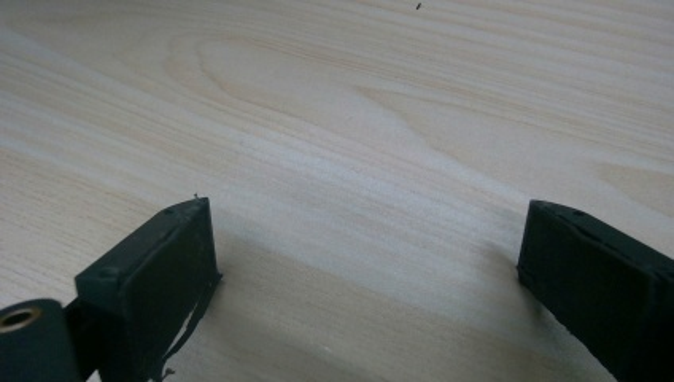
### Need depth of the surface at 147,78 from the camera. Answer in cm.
Around 13.6 centimetres.

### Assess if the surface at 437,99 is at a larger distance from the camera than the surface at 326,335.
Yep.

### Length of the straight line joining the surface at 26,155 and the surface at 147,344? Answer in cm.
Around 10.2 centimetres.

